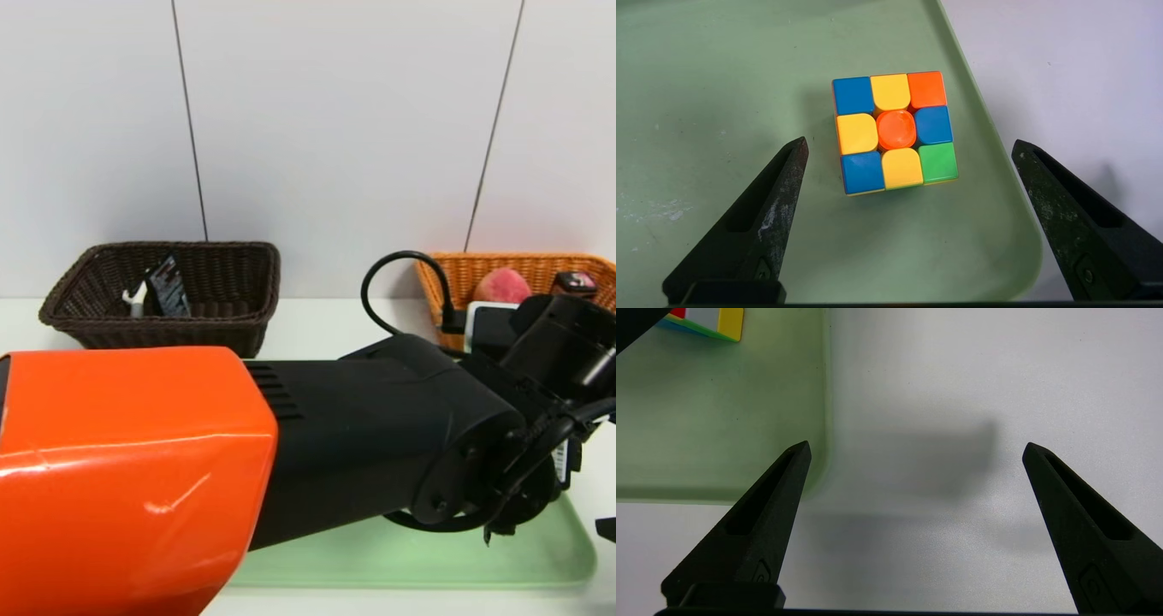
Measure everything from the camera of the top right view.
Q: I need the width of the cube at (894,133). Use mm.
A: approx. 56 mm
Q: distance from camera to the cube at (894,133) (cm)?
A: approx. 13 cm
